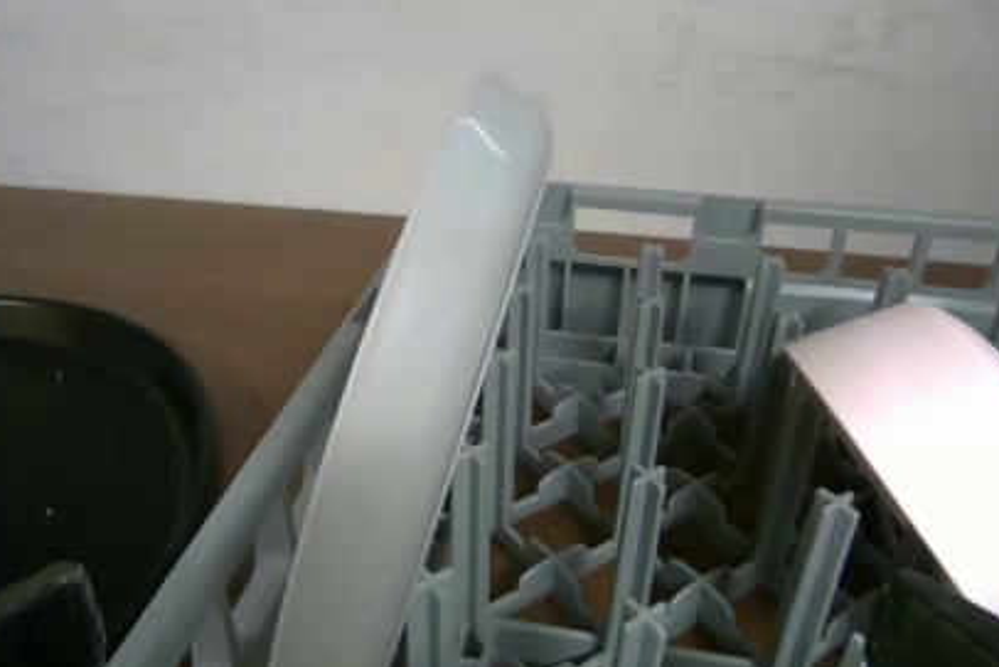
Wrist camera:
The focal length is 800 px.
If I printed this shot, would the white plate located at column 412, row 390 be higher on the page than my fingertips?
yes
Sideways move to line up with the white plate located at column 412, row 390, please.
left by 1.1 cm
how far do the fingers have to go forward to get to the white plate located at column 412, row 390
4.9 cm
